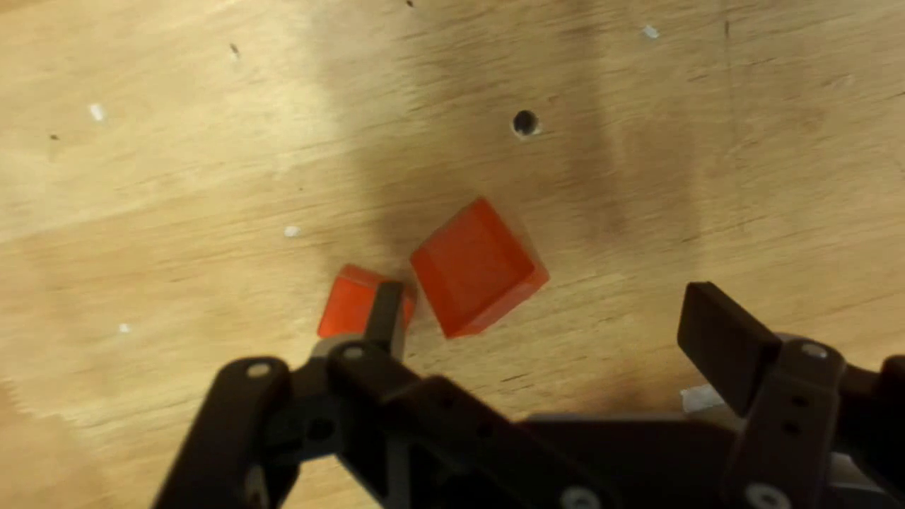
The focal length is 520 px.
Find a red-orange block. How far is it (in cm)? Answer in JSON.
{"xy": [479, 273], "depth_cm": 18.8}
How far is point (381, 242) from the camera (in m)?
0.212
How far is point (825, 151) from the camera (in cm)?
20.9
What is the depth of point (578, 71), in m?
0.196
